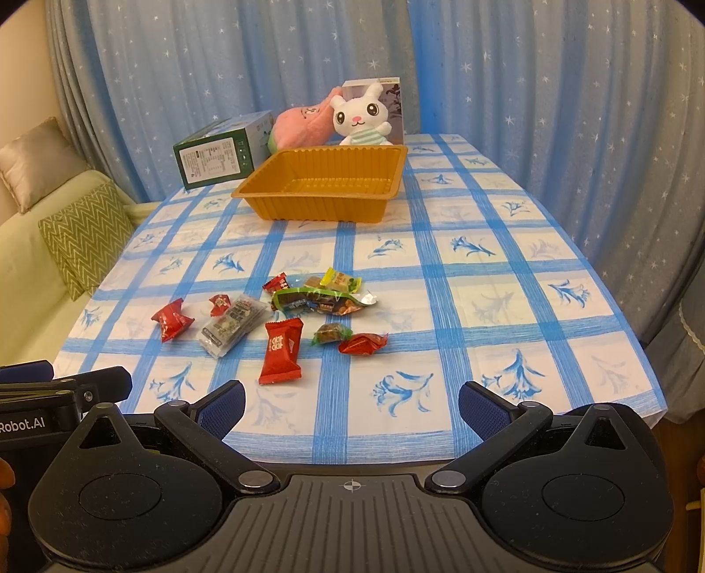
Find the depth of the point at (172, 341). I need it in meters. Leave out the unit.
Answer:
0.368
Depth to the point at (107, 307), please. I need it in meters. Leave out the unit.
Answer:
0.432
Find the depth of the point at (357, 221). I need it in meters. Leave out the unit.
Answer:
0.512
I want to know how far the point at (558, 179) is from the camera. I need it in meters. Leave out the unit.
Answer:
0.832
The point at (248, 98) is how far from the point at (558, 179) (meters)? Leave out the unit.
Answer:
1.044
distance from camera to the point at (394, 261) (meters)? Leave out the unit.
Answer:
0.434
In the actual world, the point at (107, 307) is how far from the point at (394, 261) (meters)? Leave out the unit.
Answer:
0.459
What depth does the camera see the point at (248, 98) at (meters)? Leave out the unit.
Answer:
0.915
